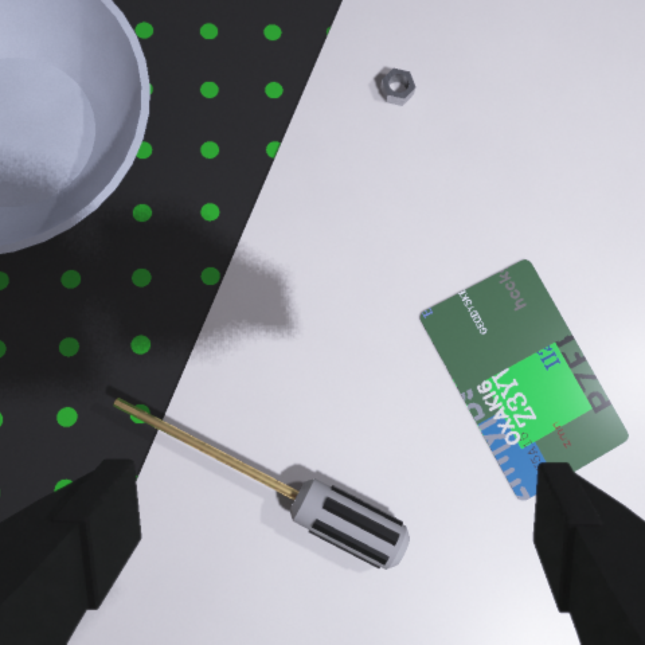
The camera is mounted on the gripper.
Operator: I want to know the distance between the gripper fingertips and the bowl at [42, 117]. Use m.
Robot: 0.219 meters
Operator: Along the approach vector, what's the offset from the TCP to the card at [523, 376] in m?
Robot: 0.135 meters
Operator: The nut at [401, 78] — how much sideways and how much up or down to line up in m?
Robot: Right 0.017 meters, up 0.099 meters
